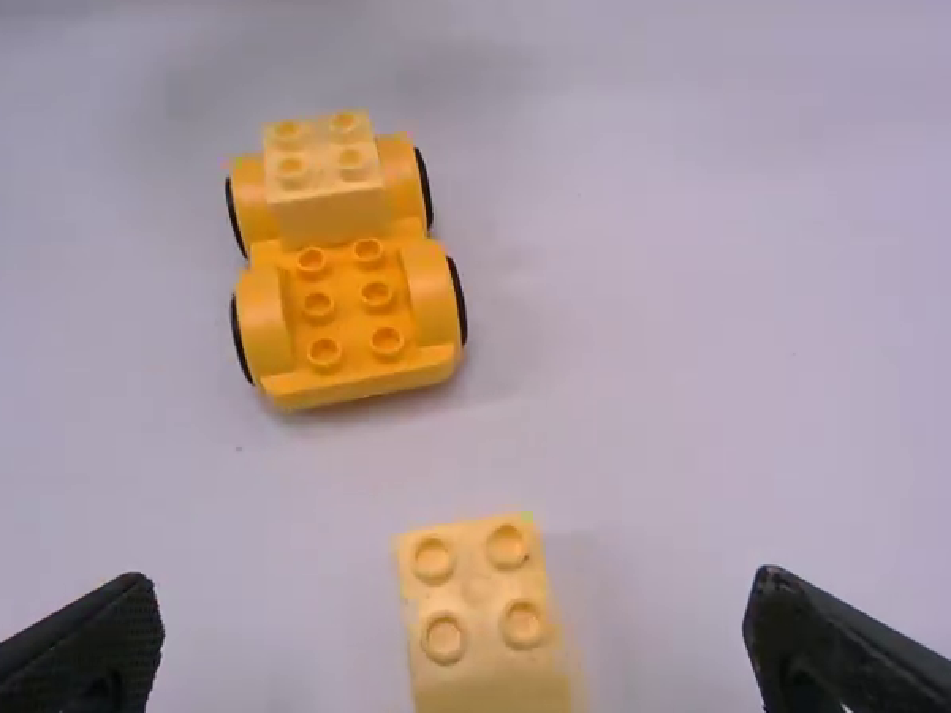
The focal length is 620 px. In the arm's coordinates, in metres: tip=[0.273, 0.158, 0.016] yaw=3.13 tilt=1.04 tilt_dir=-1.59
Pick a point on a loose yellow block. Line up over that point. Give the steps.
Loose yellow block: at (492, 688)
Where the gripper would land: (450, 640)
Error right in the image ≈ 0.008 m
Error up in the image ≈ -0.008 m
Image right, in the arm's axes = (cos(yaw), sin(yaw)) = (cos(3.13), sin(3.13)) = (-1.000, 0.012)
Image up, in the arm's axes = (-sin(yaw), cos(yaw)) = (-0.012, -1.000)
Move = error right × image right + error up × image up = 0.008 × (-1.000, 0.012) + (-0.008) × (-0.012, -1.000) = (-0.008, 0.008) m
Target = tip + move = (0.273, 0.158) + (-0.008, 0.008) = (0.265, 0.166) m
Distance to move = √((-0.008)² + 0.008²) = 0.011 m
Lined up to begin with (within 0.02 m)? 0.011 < 0.02, so yes
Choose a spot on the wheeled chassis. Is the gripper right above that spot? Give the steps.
Wheeled chassis: at (353, 331)
Where the gripper would land: (450, 640)
Error right in the image ≈ -0.025 m
Error up in the image ≈ 0.078 m
Image right, in the arm's axes = (cos(yaw), sin(yaw)) = (cos(3.13), sin(3.13)) = (-1.000, 0.012)
Image up, in the arm's axes = (-sin(yaw), cos(yaw)) = (-0.012, -1.000)
Move = error right × image right + error up × image up = -0.025 × (-1.000, 0.012) + 0.078 × (-0.012, -1.000) = (0.024, -0.078) m
Target = tip + move = (0.273, 0.158) + (0.024, -0.078) = (0.297, 0.080) m
Distance to move = √(0.024² + (-0.078)²) = 0.082 m
Lined up (within 0.02 m)? 0.082 ≥ 0.02, so no
